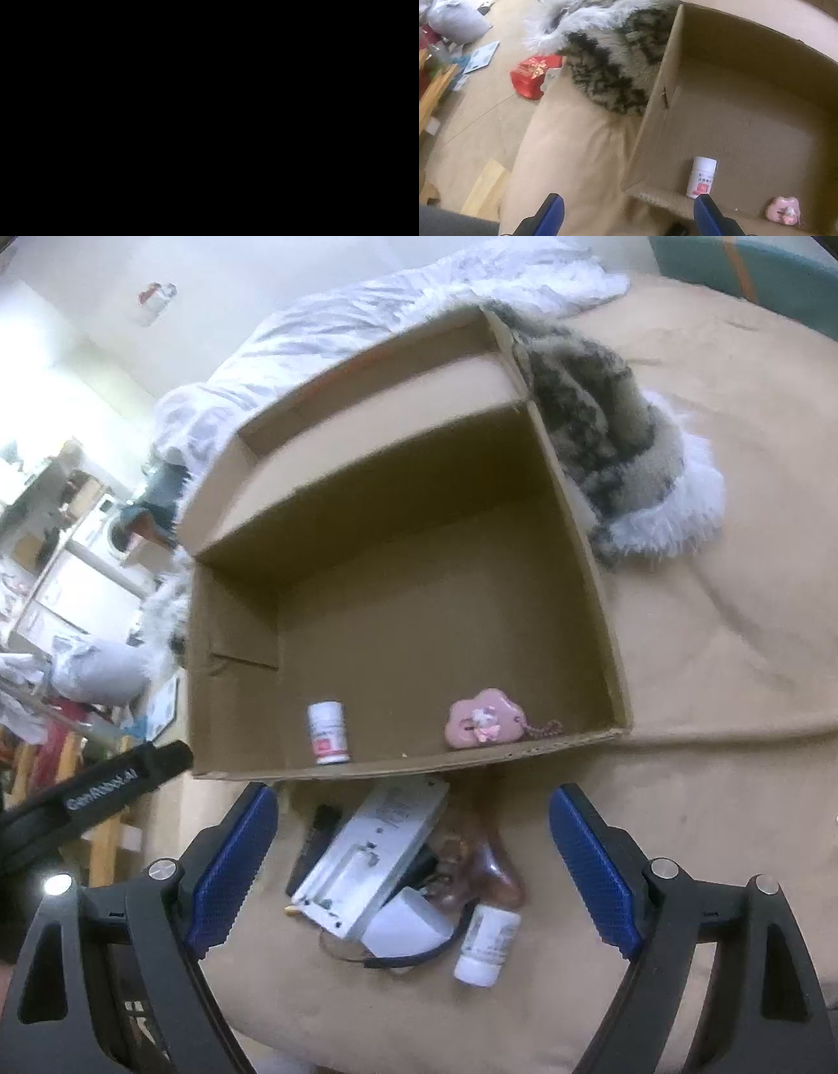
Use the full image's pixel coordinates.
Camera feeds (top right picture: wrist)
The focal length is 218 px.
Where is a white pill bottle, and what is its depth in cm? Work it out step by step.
Position in the image: (701, 177)
Endpoints: (689, 175), (713, 181)
Size in the image = sqrt((713 - 689)**2 + (181 - 175)**2) = 25 px
Real size ~ 2.7 cm
Depth = focal length * real size / size in the image = 218 * 2.7 / 25 = 23.5 cm
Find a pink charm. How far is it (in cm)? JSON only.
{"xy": [781, 211], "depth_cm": 21.0}
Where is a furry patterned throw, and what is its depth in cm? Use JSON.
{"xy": [617, 46], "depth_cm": 25.6}
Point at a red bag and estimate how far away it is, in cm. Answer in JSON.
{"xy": [532, 74], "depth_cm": 90.0}
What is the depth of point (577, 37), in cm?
27.0
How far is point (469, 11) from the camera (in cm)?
115.8
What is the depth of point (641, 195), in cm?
16.9
